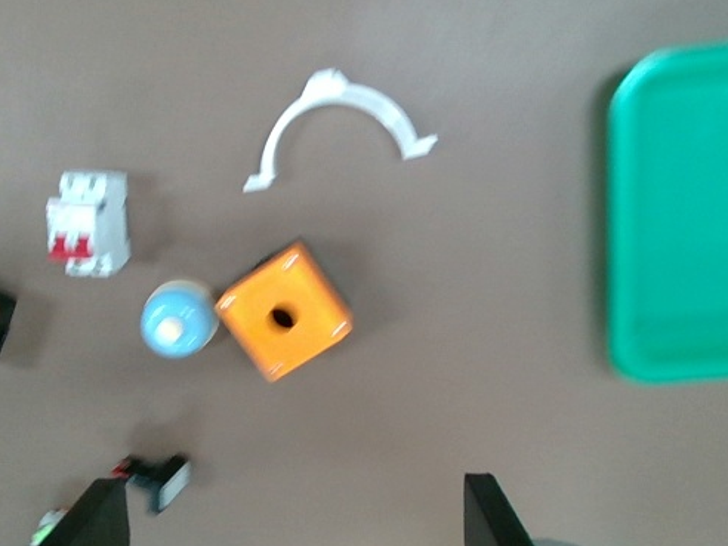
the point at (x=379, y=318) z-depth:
50.1 centimeters
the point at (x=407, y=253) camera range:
48.7 centimeters
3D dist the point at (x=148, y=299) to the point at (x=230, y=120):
16.7 centimeters
